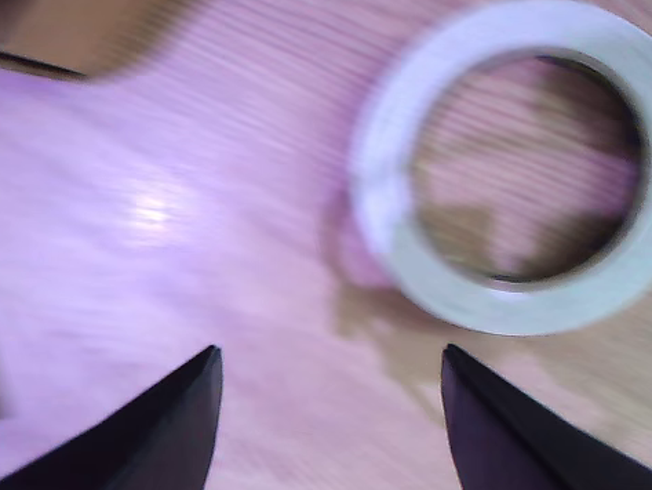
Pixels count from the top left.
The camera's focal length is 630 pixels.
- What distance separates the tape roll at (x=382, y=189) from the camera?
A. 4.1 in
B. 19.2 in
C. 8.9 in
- C
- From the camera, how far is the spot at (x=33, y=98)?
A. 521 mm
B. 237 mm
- B
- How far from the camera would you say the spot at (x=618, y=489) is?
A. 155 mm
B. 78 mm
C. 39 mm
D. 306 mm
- B
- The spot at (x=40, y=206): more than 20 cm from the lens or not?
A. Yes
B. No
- A
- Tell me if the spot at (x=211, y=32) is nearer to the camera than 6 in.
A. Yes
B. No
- B
